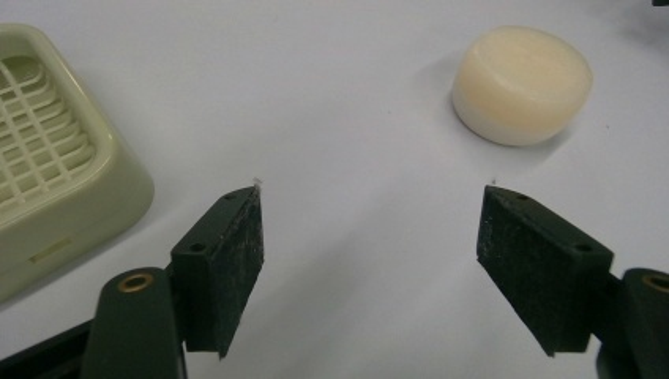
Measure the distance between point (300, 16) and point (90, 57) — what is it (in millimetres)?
137

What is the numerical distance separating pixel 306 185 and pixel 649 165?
190mm

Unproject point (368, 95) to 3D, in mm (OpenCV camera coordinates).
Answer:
(20, -56, 204)

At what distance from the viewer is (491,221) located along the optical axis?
0.309 ft

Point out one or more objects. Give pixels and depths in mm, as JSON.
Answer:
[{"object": "pale green soap dish", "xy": [49, 176], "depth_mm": 144}, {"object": "round cream soap bar", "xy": [523, 82], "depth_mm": 166}]

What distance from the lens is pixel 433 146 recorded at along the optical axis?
0.611 feet

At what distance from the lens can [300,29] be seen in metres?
0.23

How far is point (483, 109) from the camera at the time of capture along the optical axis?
174 millimetres

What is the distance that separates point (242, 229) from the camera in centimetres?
8.3

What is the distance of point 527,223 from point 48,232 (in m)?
0.16

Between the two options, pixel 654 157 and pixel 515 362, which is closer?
pixel 515 362

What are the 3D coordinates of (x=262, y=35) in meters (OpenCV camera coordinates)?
(-0.048, -0.103, 0.229)

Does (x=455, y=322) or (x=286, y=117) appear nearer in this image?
(x=455, y=322)

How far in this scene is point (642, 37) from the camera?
25.5 cm

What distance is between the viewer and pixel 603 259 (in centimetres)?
6.6

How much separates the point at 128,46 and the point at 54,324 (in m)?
0.17

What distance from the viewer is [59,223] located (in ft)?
0.41
